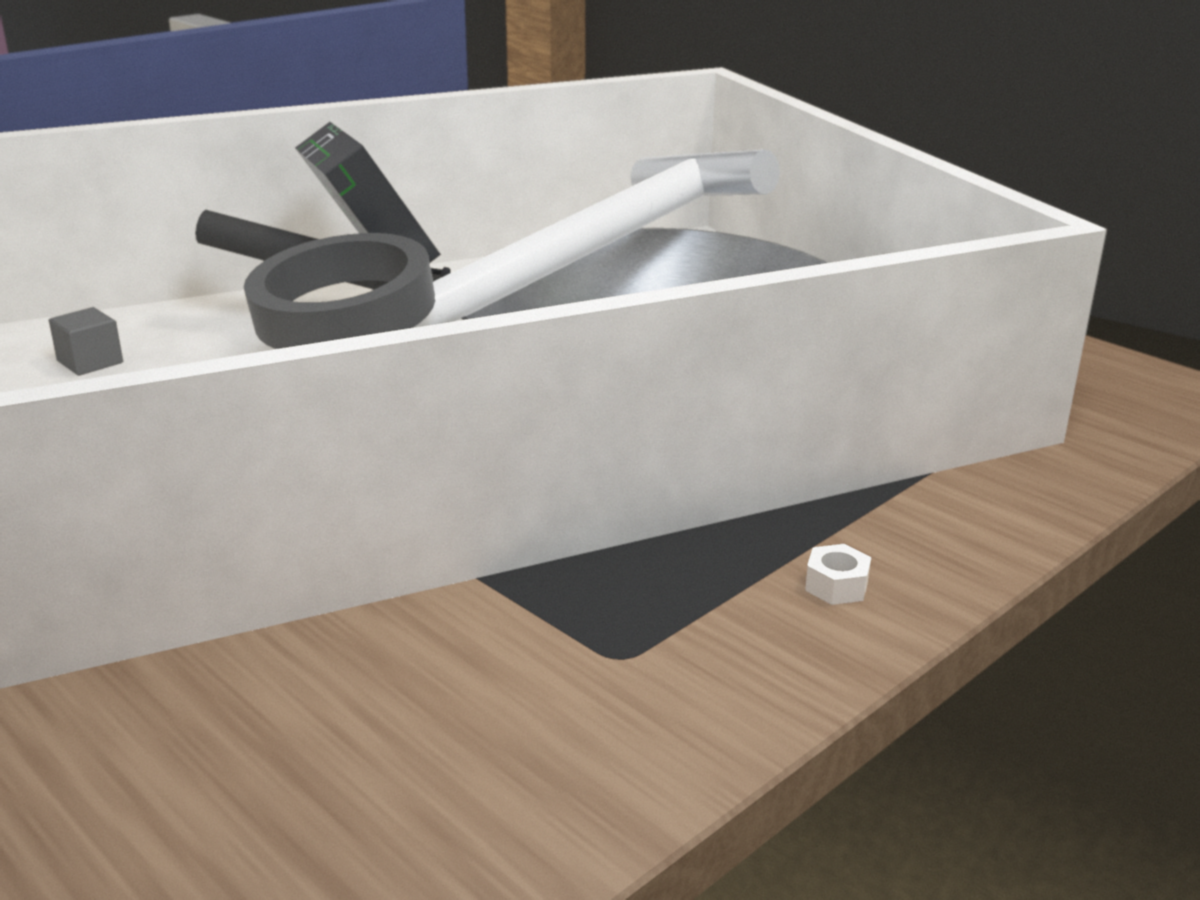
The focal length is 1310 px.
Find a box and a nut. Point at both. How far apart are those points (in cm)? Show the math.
Box: pixel (360, 186), depth: about 73.4 cm
Nut: pixel (837, 574), depth: about 56.7 cm
Difference across the image: about 31.2 cm
Depth difference = 73.4 - 56.7 = 16.7 cm
Total distance = sqrt(difference across the image^2 + depth difference^2) = sqrt(31.2^2 + 16.7^2) = 35.4 cm
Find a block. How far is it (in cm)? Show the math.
Location: (86, 340)
Opposite edges: (54, 349), (118, 332)
Size in the image = sqrt((118 - 54)^2 + (349 - 332)^2) = 66 px
Real size: about 3.8 cm
Distance = focal length * real size / size in the image = 1310 * 3.8 / 66 = 75.4 cm
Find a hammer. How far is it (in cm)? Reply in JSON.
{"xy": [603, 225], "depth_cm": 77.9}
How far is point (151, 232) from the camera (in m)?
0.844
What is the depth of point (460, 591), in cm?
57.8
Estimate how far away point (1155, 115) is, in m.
2.733
